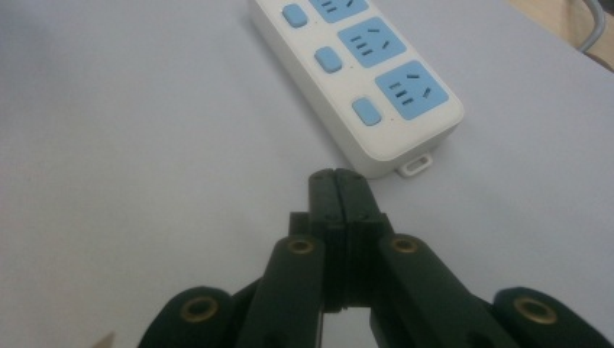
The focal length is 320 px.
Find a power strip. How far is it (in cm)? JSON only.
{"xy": [387, 106], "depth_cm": 18.3}
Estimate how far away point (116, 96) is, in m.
0.211
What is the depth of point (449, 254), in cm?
18.3
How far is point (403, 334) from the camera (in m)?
0.060
